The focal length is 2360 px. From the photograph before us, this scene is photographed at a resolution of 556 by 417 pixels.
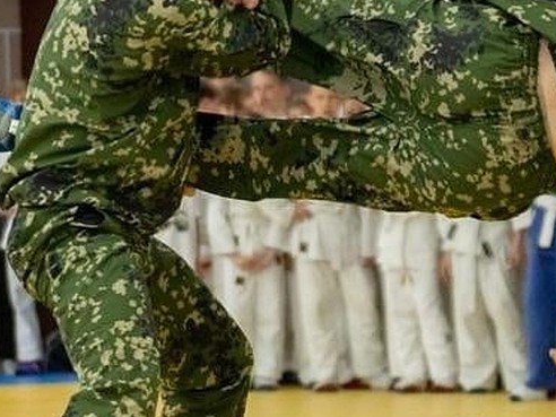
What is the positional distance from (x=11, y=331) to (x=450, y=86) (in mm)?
11927

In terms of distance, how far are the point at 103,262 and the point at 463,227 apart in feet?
26.6

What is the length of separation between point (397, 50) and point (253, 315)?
949cm

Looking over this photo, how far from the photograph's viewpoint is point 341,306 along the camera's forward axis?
14.0m

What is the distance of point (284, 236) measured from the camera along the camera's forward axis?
548 inches

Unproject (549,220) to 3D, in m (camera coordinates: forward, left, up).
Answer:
(11.83, -1.36, -0.06)

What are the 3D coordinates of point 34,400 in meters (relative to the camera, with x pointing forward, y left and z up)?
(13.15, 1.35, -1.06)

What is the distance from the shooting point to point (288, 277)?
14606mm

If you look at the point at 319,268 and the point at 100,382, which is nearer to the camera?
the point at 100,382

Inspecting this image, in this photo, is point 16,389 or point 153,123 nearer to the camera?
point 153,123

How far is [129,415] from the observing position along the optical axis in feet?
15.1

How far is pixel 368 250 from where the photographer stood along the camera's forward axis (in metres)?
13.7

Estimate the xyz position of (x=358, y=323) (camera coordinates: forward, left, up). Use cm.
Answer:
(1383, -47, -67)

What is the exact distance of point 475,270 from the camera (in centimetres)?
1271

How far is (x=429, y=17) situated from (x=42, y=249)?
917 millimetres

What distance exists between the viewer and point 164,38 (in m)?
4.62

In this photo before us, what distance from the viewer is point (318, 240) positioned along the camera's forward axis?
1374 centimetres

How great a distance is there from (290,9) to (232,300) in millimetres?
9269

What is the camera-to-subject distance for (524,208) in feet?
15.9

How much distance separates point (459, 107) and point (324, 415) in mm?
6977

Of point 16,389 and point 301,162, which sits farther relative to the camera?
point 16,389
